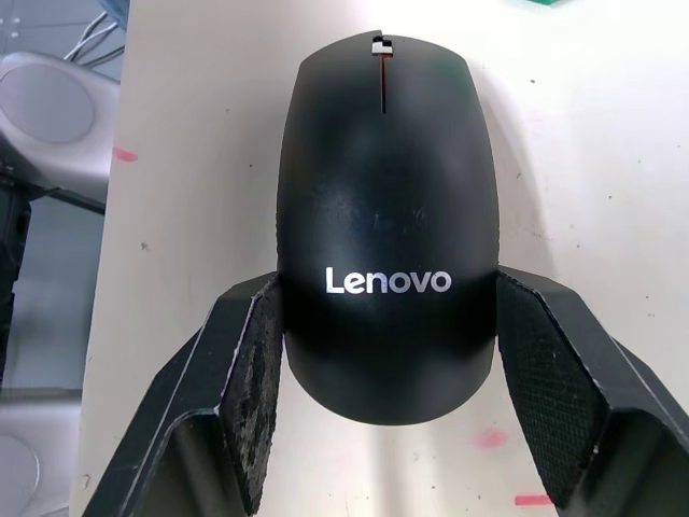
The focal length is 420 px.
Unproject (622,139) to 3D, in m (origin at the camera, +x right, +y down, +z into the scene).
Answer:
(0.098, -0.040, 0.147)

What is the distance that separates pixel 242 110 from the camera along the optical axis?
0.494 feet

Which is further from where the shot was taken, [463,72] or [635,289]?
[635,289]

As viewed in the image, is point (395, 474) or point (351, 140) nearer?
point (351, 140)

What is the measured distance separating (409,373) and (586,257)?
86mm

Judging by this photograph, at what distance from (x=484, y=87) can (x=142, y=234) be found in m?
0.130

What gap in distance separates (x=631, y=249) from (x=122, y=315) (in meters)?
0.169

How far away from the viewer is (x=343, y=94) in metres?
0.099

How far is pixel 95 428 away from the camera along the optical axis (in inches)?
5.13

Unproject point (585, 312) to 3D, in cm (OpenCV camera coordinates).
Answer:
(3.9, 0.9, 6.7)

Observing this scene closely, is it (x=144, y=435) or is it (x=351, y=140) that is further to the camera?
(x=351, y=140)

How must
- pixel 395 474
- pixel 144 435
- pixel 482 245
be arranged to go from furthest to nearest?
pixel 395 474 → pixel 482 245 → pixel 144 435

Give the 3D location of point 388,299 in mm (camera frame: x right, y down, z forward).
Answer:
(9, 9, 86)

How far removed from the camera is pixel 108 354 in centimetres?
13.4

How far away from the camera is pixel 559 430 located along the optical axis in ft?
0.212

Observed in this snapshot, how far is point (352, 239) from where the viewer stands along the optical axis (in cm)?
8.8

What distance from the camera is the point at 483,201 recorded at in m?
0.096

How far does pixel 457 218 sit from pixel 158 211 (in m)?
0.103

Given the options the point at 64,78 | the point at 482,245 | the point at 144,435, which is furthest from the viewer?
the point at 64,78

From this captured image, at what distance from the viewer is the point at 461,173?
0.093 m

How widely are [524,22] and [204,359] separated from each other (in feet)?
0.545

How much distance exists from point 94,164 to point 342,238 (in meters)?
0.305

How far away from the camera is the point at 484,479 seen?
0.126m
